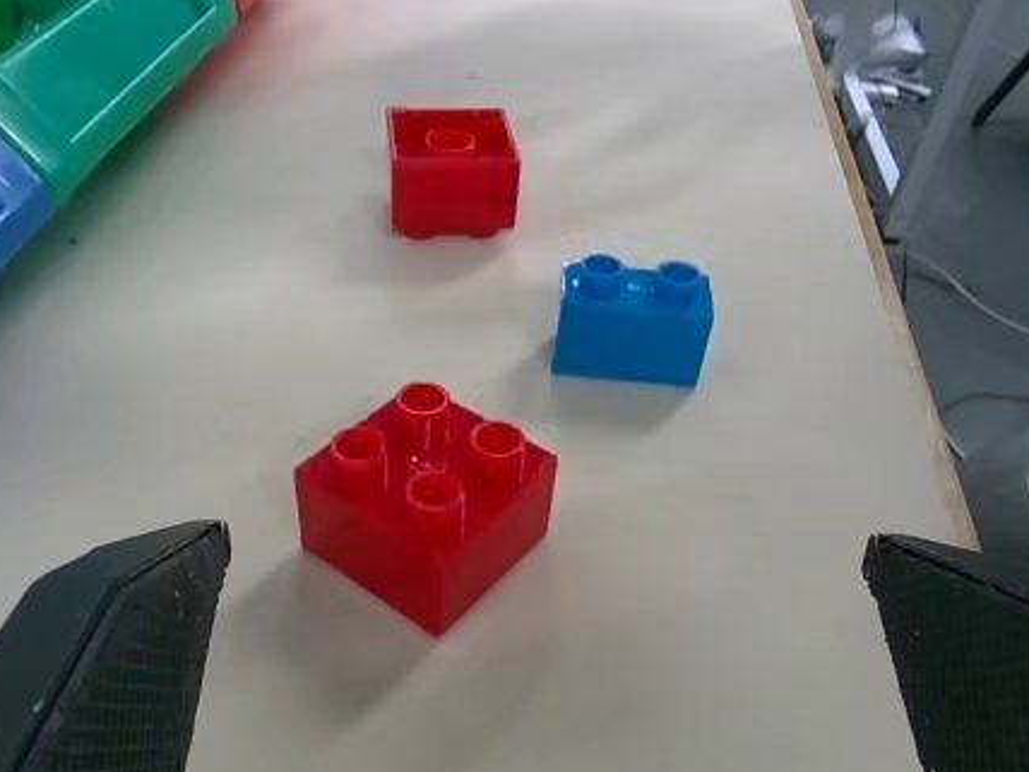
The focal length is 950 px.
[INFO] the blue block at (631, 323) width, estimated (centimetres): 3
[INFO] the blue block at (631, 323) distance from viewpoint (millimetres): 197
